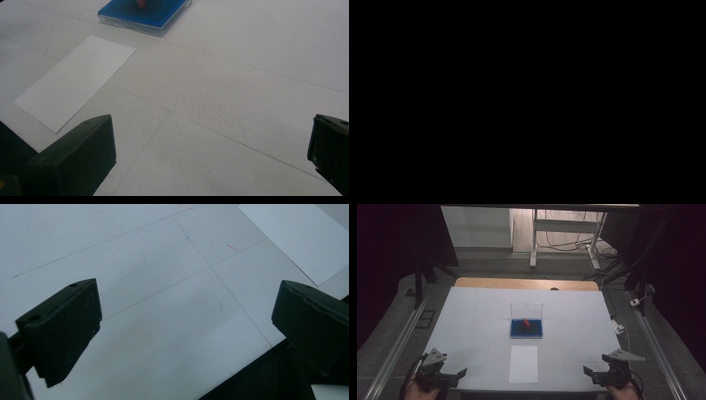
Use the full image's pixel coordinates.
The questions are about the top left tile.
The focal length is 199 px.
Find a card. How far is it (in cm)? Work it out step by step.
Location: (76, 82)
Opposite edges: (34, 118), (110, 42)
Apparent size = √((110 − 34)² + (118 − 42)²) = 107 px
Real size ≈ 14.6 cm
Depth = focal length × real size ÷ apparent size = 199 × 14.6 ÷ 107 = 27.2 cm
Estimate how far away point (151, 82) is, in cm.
24.2
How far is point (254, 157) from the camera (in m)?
0.174
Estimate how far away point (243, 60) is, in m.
0.236
